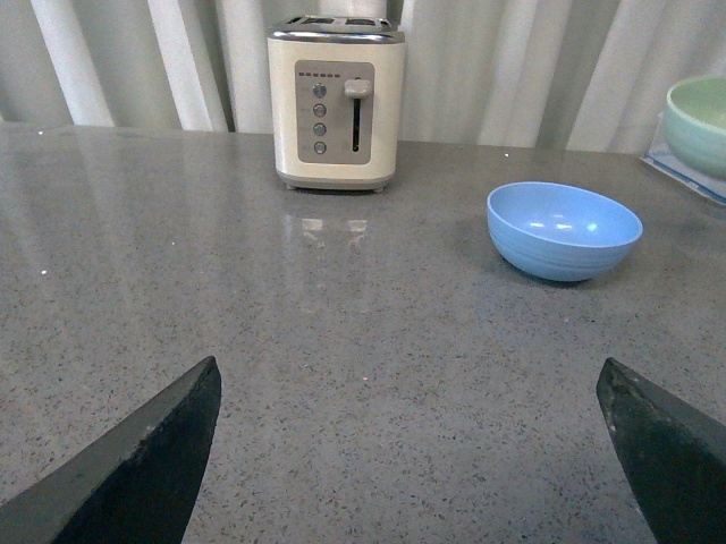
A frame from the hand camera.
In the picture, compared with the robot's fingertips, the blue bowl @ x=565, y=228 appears higher.
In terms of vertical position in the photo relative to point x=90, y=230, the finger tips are further down.
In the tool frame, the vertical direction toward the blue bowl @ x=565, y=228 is down.
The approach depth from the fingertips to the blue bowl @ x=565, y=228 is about 34.1 cm.
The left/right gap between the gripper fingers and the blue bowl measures 19.6 cm right.
